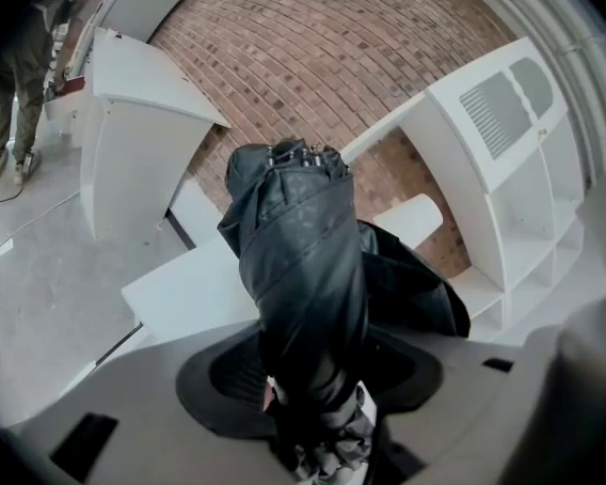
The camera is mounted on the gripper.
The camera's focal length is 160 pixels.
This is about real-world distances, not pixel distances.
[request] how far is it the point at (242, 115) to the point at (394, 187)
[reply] About 0.770 metres
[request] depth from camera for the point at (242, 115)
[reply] About 0.633 metres
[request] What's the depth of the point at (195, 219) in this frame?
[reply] About 0.885 metres
